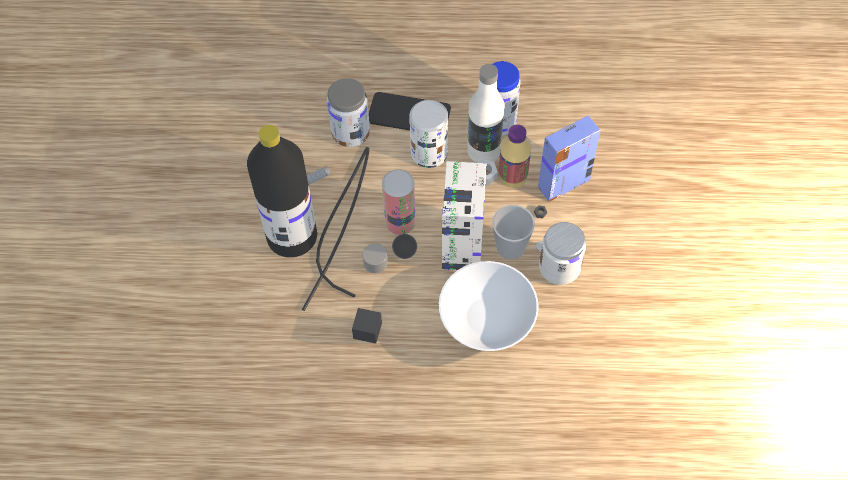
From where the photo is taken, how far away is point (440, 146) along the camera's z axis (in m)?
2.008

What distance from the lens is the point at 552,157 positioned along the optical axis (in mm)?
1914

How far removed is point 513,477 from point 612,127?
682 millimetres

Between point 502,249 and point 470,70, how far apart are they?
1.326 ft

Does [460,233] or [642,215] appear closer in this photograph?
[460,233]

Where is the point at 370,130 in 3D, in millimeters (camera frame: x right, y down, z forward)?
(-97, -199, 2102)

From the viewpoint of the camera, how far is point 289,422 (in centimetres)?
183.3

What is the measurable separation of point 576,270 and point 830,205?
0.480 metres

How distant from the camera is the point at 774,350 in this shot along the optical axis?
6.179 feet

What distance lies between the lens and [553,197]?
79.48 inches

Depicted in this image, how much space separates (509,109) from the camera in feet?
6.629

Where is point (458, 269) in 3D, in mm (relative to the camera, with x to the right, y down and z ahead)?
(58, 50, 1957)

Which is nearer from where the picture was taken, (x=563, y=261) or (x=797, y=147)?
(x=563, y=261)

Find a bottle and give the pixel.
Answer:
[485,117]

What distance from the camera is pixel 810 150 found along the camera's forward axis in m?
2.071

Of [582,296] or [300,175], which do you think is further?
[582,296]

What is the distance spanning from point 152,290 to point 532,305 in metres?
0.637

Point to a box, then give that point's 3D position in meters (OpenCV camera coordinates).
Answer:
[568, 158], at (0.241, -0.136, 1.927)

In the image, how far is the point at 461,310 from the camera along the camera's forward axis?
6.293 ft
